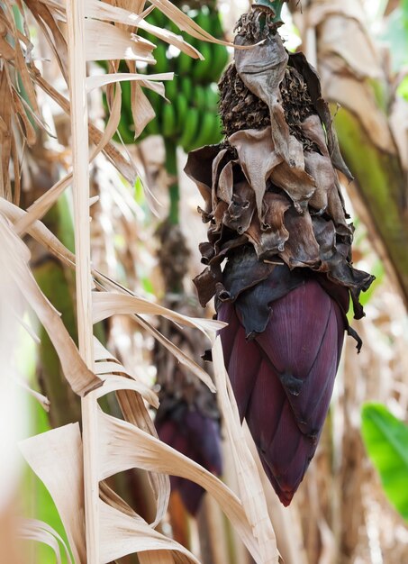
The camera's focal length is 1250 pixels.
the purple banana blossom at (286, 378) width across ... 99 millimeters.
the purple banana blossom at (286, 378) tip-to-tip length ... 200 millimeters.
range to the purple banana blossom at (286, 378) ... 1168 millimeters.
